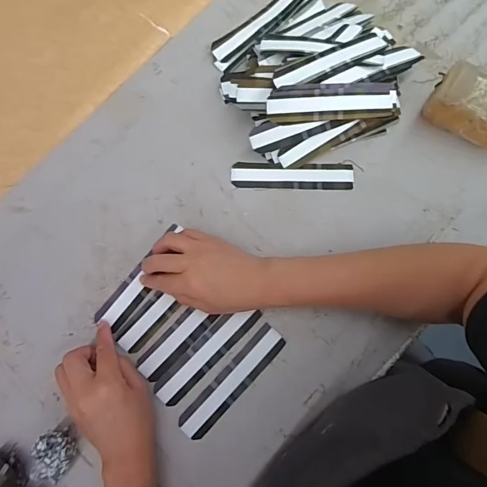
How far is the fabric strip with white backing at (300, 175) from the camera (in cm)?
46.7
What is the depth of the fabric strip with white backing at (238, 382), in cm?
42.2
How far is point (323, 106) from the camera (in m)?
0.428
